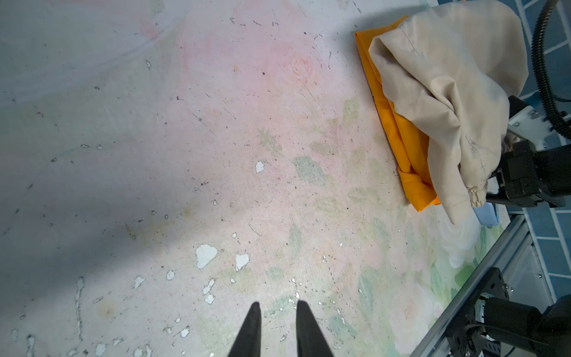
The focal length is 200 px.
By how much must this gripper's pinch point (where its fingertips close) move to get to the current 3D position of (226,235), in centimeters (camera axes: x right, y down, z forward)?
(-5.1, -1.2, 10.3)

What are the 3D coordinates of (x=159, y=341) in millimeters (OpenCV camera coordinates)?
(-98, 114, 165)

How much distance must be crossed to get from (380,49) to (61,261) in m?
0.380

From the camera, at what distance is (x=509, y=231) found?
460 millimetres

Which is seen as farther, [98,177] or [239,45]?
[239,45]

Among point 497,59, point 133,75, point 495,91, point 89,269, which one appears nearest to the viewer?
point 89,269

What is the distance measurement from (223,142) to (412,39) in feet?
0.822

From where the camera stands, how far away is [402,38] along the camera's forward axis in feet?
0.777

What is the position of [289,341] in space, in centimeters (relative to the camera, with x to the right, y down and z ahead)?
(1.1, 14.5, 21.0)

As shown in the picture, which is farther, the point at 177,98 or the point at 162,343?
the point at 177,98

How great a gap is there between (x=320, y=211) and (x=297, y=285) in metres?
0.084

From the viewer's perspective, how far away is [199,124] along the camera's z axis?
19.9 centimetres

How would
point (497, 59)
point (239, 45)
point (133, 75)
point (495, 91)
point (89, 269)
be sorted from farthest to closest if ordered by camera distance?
point (497, 59) > point (495, 91) > point (239, 45) > point (133, 75) > point (89, 269)

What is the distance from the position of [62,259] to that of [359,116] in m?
0.347

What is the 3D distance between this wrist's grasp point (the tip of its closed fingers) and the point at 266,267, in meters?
0.119

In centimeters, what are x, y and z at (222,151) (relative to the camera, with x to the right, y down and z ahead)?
(-5.8, -3.9, 20.5)

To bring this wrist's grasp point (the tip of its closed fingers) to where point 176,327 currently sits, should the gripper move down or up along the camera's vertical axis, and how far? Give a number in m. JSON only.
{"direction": "down", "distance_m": 0.056}

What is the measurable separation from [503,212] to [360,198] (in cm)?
44.1

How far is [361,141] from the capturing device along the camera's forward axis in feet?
0.953

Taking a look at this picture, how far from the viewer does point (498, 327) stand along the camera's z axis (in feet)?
1.029

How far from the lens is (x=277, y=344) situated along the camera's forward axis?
20.4cm

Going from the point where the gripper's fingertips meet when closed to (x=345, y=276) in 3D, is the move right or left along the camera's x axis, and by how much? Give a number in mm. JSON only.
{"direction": "right", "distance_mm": 85}

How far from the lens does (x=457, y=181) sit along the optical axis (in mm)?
249

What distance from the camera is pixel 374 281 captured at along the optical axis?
0.271 m

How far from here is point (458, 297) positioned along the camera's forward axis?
1.146 feet

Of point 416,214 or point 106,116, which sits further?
point 416,214

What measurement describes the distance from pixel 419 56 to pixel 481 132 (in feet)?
0.388
